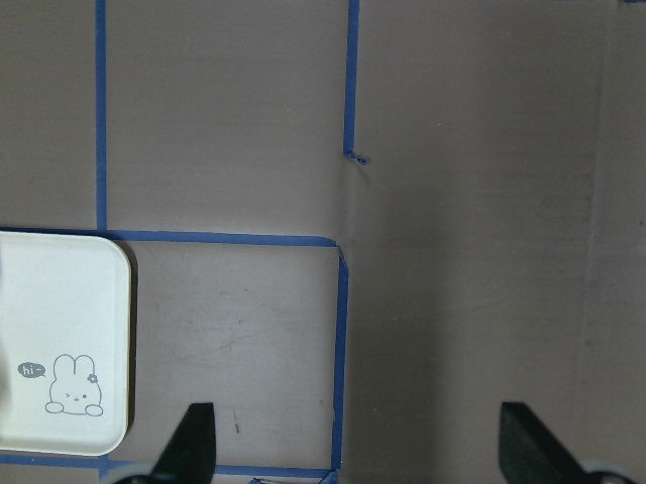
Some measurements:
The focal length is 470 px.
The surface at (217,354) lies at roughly 47.3 cm from the camera.
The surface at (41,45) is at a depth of 44.9 cm.
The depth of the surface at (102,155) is 45.7 cm.
